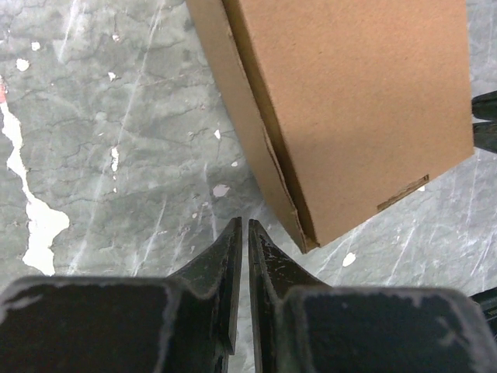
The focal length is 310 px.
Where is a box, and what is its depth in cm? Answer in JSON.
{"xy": [345, 93], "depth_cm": 10.7}
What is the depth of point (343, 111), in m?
0.11
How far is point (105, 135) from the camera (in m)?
0.13
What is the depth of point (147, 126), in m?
0.14
